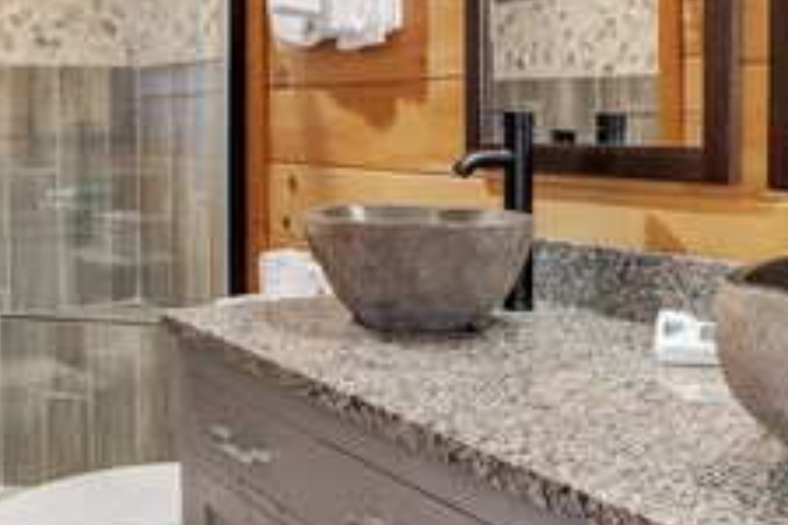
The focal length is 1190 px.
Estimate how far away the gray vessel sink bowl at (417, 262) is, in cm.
158.8
